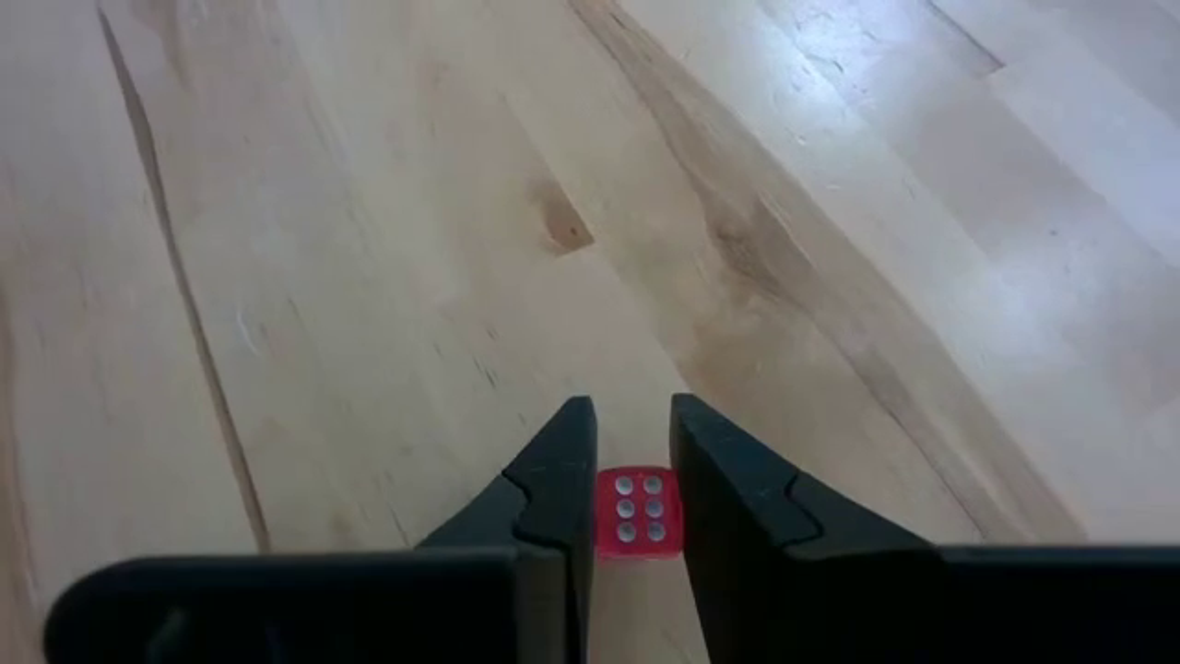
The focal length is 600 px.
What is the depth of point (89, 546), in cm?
10.6
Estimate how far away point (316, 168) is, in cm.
14.5
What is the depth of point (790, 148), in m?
0.161
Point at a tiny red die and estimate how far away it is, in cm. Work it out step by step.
Pixel: (637, 489)
Endpoints: (639, 467), (639, 557)
Apparent size = 557 - 467 = 90 px
Physical size: about 1.4 cm
Distance = focal length * physical size / apparent size = 600 * 1.4 / 90 = 9.3 cm
